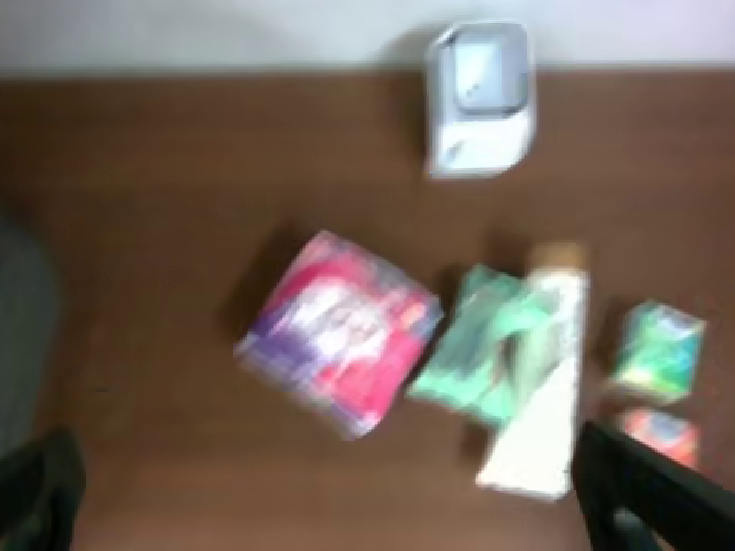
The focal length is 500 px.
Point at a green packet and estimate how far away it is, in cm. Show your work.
Location: (665, 331)
Edge pixels: (648, 397), (670, 308)
Apparent size = sqrt((670 - 648)^2 + (397 - 308)^2) = 92 px
Physical size: about 8.4 cm
Distance = focal length * physical size / apparent size = 500 * 8.4 / 92 = 45.7 cm
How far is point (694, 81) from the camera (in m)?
0.560
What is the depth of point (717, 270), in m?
0.486
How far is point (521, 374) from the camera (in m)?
0.422
